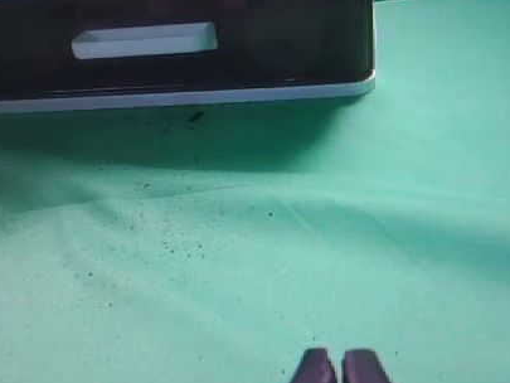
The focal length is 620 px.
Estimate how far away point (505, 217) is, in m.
0.333
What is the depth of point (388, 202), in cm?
34.9
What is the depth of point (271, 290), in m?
0.303
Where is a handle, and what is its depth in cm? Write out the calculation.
Location: (126, 42)
Edge pixels: (72, 46), (215, 36)
Span in pixels = √((215 - 72)² + (46 - 36)²) = 143 px
Actual span ≈ 10.2 cm
Depth = focal length · actual span / span in pixels = 620 · 10.2 / 143 = 44.2 cm
